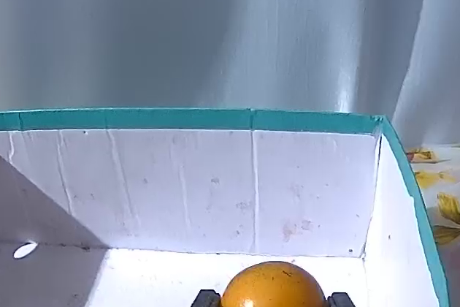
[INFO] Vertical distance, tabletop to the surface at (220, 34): 11 cm
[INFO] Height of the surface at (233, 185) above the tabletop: 5 cm
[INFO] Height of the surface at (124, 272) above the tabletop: 0 cm
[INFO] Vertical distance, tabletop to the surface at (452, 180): 0 cm
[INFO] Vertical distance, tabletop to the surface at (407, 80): 7 cm
